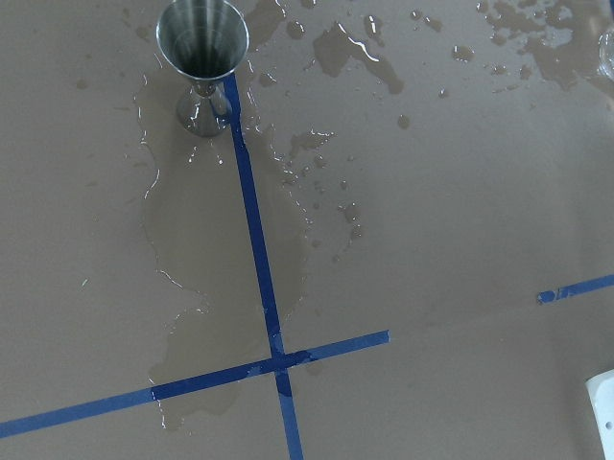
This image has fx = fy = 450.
Give the depth of the surface at (x=440, y=366) relative to the camera. Answer: roughly 37.6 centimeters
How far is the surface at (x=502, y=241) from where the picture was taken? Answer: roughly 39.8 centimeters
Which is farther from the spot the photo was taken from, the surface at (x=113, y=305) or the surface at (x=587, y=382)? Answer: the surface at (x=587, y=382)
